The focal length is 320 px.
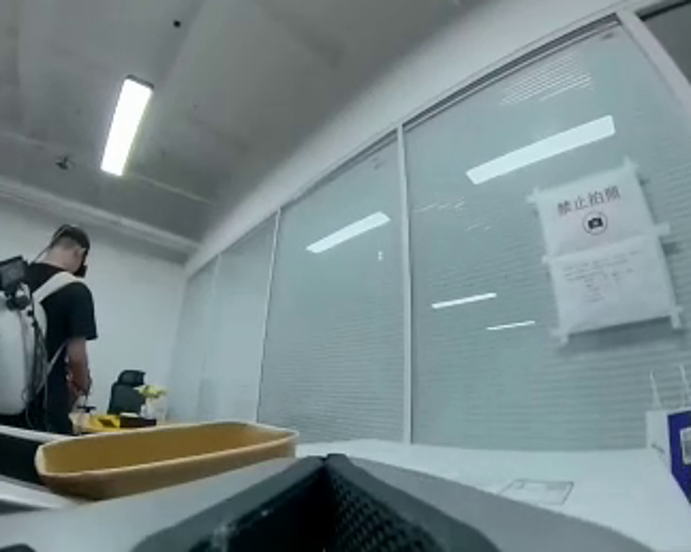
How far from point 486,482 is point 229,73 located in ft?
10.230

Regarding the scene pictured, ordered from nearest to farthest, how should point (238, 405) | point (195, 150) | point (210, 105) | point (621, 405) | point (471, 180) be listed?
1. point (621, 405)
2. point (471, 180)
3. point (238, 405)
4. point (210, 105)
5. point (195, 150)

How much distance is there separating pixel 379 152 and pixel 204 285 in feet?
7.315

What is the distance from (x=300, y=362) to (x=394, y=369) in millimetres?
592

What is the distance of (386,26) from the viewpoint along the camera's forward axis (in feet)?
6.375

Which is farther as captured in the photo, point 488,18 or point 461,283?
point 488,18

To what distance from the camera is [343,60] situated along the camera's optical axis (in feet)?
7.306

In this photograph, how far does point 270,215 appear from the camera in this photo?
2.310m

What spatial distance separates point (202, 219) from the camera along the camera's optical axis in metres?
3.725

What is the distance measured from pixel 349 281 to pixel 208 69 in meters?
2.322

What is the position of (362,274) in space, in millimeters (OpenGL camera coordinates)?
(77, 5, -1445)

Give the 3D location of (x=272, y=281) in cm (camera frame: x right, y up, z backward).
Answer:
(-45.9, -3.2, -201.3)

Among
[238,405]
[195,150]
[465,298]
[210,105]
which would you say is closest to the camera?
[465,298]

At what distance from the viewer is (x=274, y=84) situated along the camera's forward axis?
8.374 feet

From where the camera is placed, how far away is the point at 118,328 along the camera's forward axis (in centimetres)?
301.3

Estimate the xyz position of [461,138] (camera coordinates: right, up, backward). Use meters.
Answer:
(0.473, 0.567, -1.253)

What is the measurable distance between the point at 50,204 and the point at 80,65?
140.5 cm

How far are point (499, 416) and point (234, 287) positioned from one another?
2.100 metres

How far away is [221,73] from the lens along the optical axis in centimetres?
243.8

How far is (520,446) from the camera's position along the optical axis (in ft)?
2.563

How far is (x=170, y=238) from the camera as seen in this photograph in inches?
132.21

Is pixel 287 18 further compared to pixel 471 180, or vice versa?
pixel 287 18
